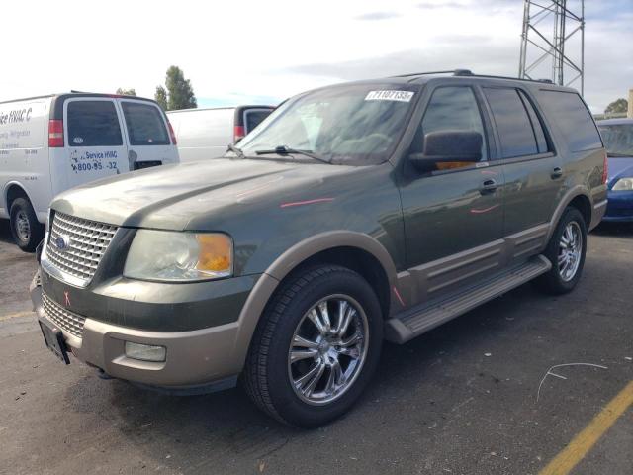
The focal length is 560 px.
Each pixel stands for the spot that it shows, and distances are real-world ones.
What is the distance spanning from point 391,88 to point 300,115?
741mm

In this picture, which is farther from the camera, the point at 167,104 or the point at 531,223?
the point at 167,104

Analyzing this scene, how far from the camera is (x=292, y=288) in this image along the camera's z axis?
9.03 ft

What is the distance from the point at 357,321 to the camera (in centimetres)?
311

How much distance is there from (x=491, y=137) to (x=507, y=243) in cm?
81

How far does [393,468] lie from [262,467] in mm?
610

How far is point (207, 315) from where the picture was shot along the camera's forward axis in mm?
2457

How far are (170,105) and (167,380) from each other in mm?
54780

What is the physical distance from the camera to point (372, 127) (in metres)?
3.55

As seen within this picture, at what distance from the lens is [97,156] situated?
22.8 feet

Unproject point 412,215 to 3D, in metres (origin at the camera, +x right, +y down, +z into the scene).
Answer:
(0.58, -0.13, 3.33)

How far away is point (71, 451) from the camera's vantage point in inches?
109

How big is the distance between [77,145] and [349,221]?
5013 millimetres

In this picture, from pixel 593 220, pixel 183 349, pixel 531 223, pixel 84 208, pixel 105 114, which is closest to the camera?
pixel 183 349

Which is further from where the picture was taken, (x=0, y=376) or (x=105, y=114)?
(x=105, y=114)

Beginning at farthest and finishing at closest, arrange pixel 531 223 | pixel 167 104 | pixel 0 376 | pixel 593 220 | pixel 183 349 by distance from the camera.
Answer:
pixel 167 104 > pixel 593 220 > pixel 531 223 > pixel 0 376 > pixel 183 349

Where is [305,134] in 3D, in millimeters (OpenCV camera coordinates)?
(-79, -717, 3859)

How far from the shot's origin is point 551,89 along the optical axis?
16.6 feet

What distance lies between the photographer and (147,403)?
3.25 meters

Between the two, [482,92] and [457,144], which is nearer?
[457,144]

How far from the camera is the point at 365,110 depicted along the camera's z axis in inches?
145

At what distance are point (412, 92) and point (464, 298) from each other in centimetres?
143

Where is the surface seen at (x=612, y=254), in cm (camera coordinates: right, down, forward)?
(354, 21, 664)
